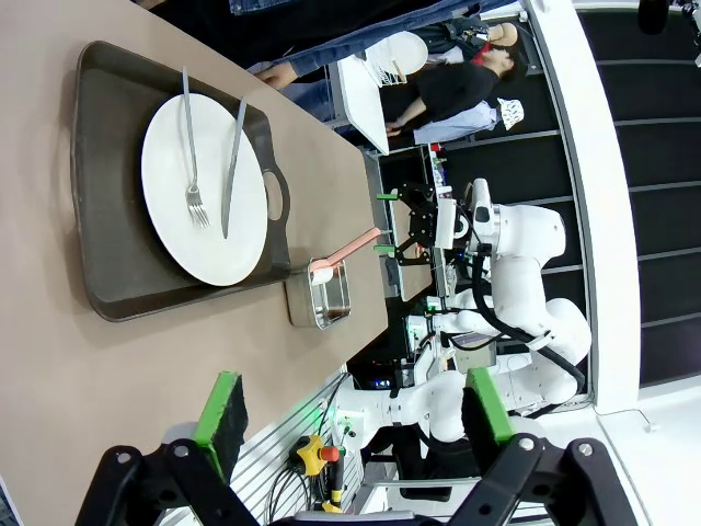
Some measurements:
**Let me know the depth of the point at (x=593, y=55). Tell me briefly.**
Approximately 362.9 cm.

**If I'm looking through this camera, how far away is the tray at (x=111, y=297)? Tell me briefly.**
Approximately 34.1 cm.

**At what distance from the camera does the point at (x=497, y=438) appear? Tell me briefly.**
11.6 cm, roughly.

